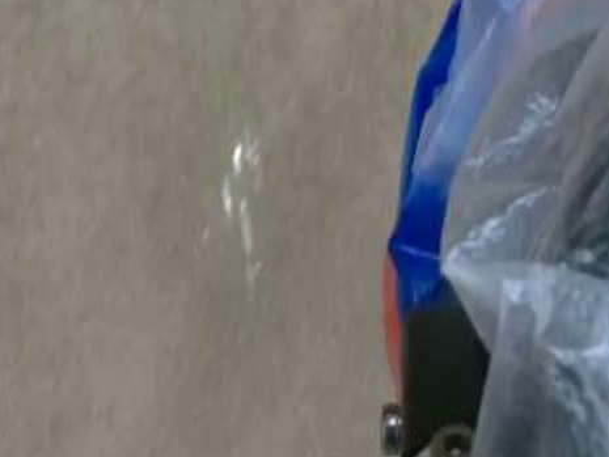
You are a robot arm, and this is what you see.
Question: distance from the point at (x=29, y=392) to the point at (x=521, y=105)? [centimetres]
Answer: 39.3

Question: From this vantage point, how far off is the point at (x=478, y=12)? [centimetres]
Answer: 13.7

Question: If I'm looking through this camera, how far away is the point at (x=330, y=177)? [centimetres]
Answer: 47.8

Question: Which is farther from the spot the photo was taken from, the point at (x=521, y=105) or the point at (x=72, y=228)?
Answer: point at (x=72, y=228)

Question: The point at (x=360, y=401) is how far from the camera? [centimetres]
Answer: 45.6

Question: Find the distance between the point at (x=194, y=250) and the camera. [centimetres]
Answer: 45.9

Question: Depth estimate for the point at (x=29, y=392), please. [centimetres]
Answer: 43.0

